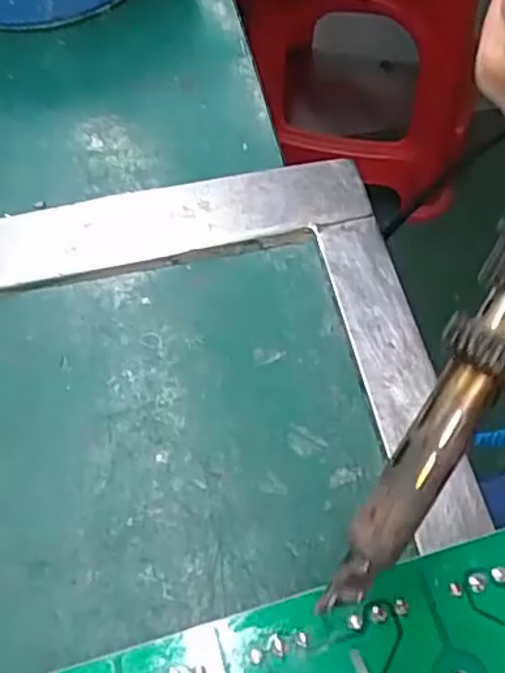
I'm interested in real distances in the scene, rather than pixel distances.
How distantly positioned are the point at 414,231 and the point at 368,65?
0.473 metres

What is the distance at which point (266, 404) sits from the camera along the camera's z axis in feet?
0.807

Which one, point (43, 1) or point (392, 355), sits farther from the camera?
point (43, 1)

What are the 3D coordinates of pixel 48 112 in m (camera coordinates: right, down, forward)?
(-0.087, -0.096, 0.307)

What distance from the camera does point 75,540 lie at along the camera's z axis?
227 mm

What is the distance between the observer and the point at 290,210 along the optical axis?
0.273 m

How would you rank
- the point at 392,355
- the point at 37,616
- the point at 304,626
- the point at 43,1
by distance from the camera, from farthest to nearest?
the point at 43,1 → the point at 392,355 → the point at 37,616 → the point at 304,626

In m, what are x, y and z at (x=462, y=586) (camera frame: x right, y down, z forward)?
(0.046, 0.055, 0.162)

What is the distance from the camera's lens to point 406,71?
4.270ft

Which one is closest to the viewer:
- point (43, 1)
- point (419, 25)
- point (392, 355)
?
point (392, 355)

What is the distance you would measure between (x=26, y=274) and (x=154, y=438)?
80 millimetres

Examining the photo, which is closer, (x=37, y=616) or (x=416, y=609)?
(x=416, y=609)

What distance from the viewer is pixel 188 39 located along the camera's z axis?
32.9cm

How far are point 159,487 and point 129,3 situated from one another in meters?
0.231

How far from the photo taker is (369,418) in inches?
9.47

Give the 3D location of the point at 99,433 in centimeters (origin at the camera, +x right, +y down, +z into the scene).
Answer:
(-5.1, 3.2, 24.3)

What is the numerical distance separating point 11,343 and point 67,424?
3.9 centimetres

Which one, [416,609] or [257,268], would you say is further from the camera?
[257,268]

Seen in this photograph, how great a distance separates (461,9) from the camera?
0.911m

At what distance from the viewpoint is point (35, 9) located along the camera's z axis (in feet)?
1.050

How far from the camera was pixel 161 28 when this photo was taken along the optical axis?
333 mm

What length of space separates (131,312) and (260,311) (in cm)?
4.7

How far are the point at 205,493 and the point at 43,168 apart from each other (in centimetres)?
14.9
